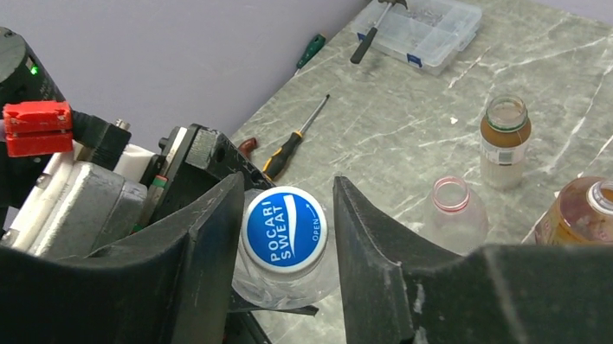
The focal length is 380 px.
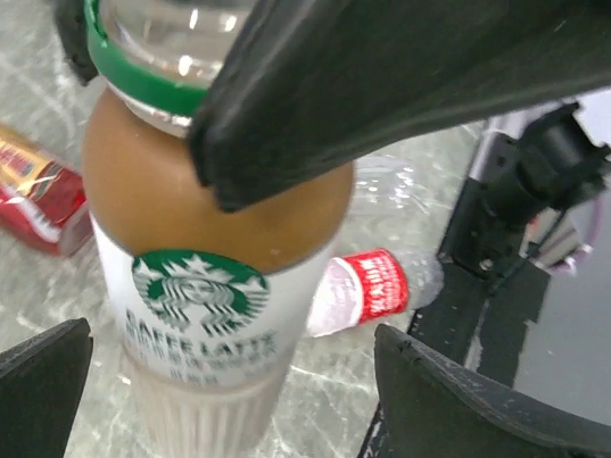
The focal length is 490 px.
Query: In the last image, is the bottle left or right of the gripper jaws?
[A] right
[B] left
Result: [B]
